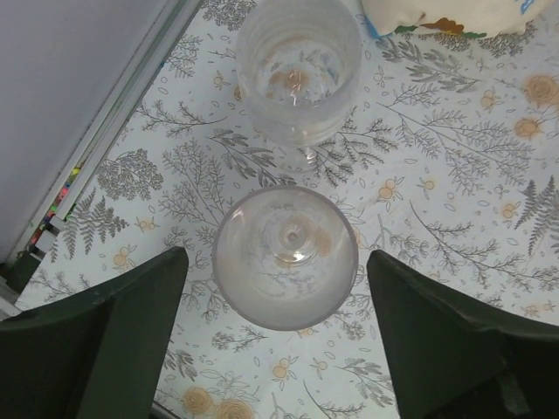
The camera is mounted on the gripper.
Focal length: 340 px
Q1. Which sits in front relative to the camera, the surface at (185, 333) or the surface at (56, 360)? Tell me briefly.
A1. Should be the surface at (56, 360).

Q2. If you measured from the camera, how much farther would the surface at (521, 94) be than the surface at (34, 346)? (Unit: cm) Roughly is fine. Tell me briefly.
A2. The surface at (521, 94) is farther by 26cm.

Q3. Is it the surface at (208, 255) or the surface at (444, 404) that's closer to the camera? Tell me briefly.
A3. The surface at (444, 404), it seems.

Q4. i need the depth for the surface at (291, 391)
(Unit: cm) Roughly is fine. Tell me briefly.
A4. I'd say 33cm.

